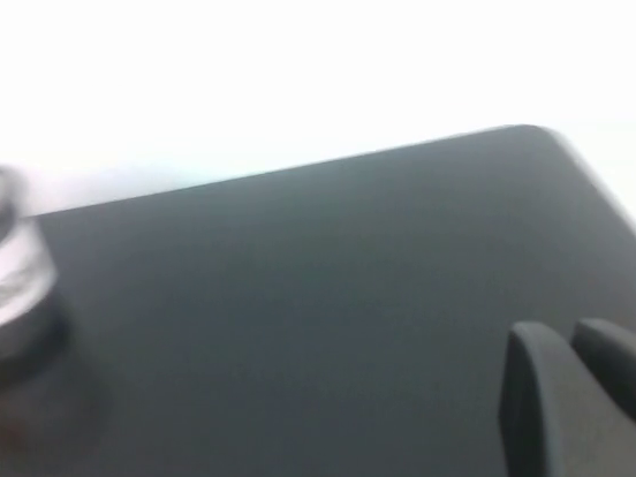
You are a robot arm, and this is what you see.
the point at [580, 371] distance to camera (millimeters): 97
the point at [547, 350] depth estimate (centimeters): 10.4
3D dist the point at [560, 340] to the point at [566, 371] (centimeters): 1.4
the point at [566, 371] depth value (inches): 3.8
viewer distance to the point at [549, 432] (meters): 0.084
